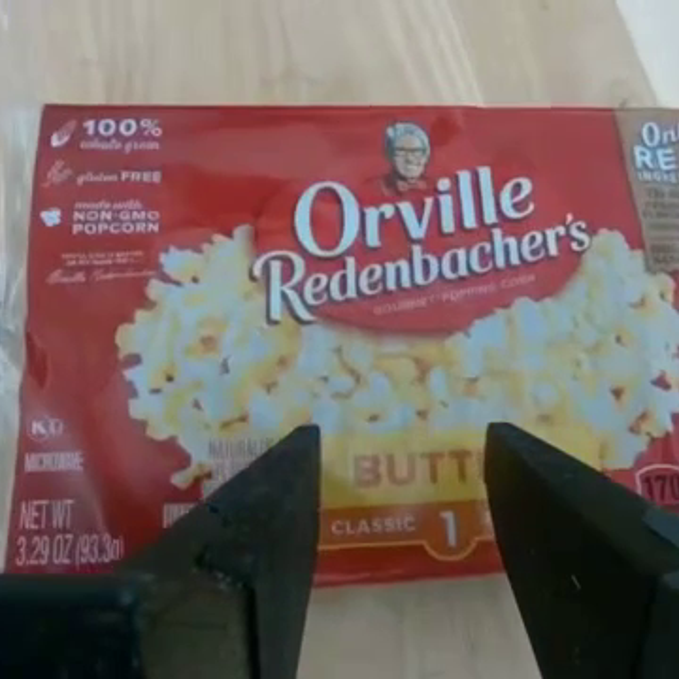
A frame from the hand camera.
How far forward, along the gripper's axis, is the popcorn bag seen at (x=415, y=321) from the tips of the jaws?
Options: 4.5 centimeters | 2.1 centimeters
2.1 centimeters
